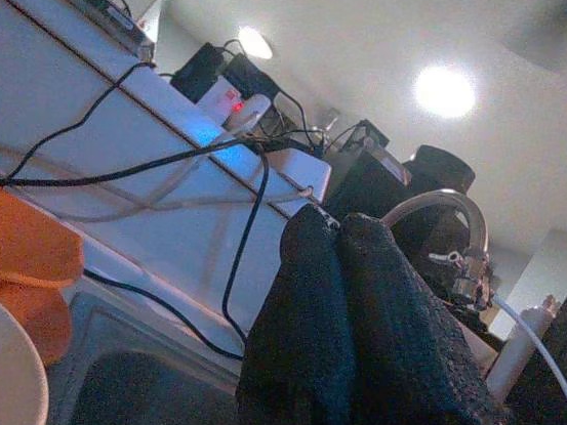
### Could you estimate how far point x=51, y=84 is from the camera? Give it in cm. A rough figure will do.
Point x=51, y=84 lies at roughly 46 cm from the camera.

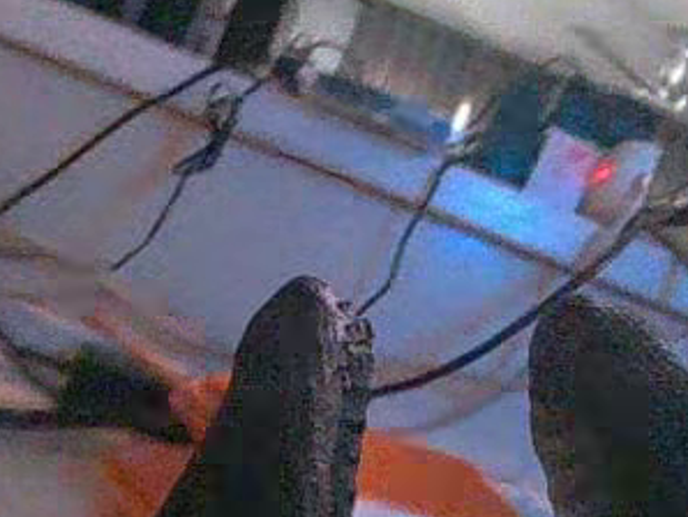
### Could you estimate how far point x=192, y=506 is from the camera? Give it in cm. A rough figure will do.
Point x=192, y=506 lies at roughly 7 cm from the camera.

